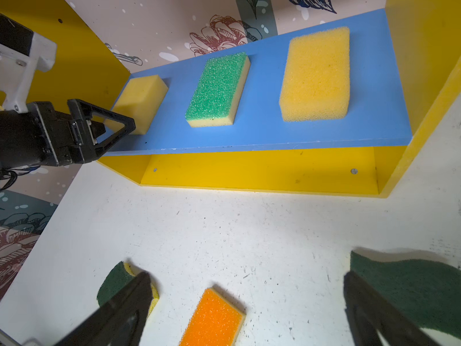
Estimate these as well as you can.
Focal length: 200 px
Across the image, toward the orange-topped sponge at <216, 321>, which way does the wavy dark-green-on-yellow sponge at <421, 286> need to go? Left or right?
left
Horizontally speaking, would a leftward step take the gripper toward the green-topped sponge at <214, 103>? Yes or no?
yes
With the green-topped sponge at <214, 103> as the fixed target, is the wavy dark-green-on-yellow sponge at <421, 286> moved down or up in the image?
up
For the green-topped sponge at <214, 103> to reach the orange-topped sponge at <216, 321>, which vertical direction in the image does it need to move?
down
